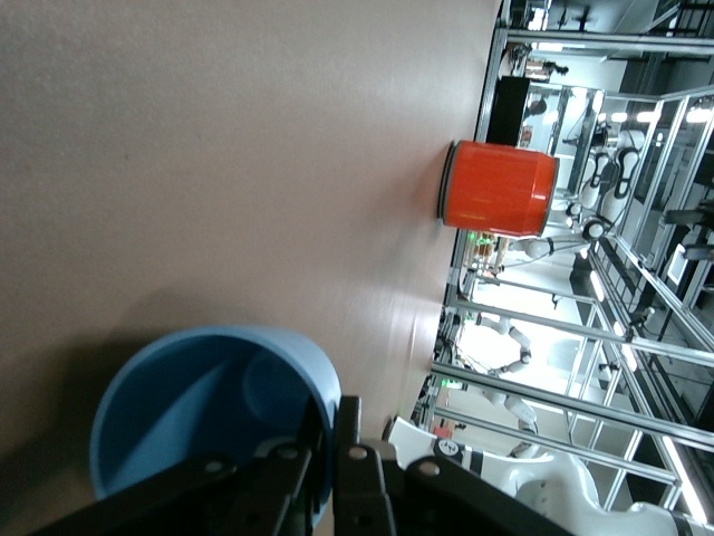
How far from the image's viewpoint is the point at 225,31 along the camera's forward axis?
0.18 m

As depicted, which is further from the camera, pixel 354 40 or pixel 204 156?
pixel 354 40

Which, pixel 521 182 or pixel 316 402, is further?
pixel 521 182

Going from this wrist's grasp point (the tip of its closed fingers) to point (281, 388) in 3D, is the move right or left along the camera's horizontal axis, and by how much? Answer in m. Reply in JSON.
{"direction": "left", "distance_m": 0.030}

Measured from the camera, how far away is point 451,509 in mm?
98

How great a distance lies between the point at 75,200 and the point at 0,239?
0.076ft

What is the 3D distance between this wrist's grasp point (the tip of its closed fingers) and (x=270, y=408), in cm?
6.5

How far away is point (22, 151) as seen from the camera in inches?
4.43

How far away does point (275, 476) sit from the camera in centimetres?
10.9

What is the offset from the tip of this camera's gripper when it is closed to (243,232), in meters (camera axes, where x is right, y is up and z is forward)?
(-0.049, 0.083, 0.055)

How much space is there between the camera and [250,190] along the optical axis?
0.717 ft

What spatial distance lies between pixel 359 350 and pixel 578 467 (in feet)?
1.88

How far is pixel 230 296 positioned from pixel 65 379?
0.295 feet

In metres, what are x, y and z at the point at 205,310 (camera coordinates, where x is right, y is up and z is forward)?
(-0.073, -0.018, 0.202)

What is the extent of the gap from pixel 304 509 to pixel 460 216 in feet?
2.58

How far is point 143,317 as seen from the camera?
0.541 feet

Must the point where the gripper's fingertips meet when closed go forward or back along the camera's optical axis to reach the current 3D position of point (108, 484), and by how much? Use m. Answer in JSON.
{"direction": "back", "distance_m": 0.025}

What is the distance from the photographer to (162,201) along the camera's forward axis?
16.3cm

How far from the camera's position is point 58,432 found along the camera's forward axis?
0.455 feet

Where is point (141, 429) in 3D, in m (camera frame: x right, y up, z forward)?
(-0.079, -0.056, 0.155)

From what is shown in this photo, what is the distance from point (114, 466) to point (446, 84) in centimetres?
69.4

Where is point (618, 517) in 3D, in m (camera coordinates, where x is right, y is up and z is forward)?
(0.402, -0.381, 0.667)

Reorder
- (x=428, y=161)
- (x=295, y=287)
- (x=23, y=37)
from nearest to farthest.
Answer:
1. (x=23, y=37)
2. (x=295, y=287)
3. (x=428, y=161)

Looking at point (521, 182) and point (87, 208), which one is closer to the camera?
point (87, 208)

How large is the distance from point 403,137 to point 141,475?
0.43 m

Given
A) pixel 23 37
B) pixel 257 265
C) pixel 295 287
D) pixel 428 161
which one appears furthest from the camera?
pixel 428 161

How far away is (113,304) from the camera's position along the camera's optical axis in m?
0.15
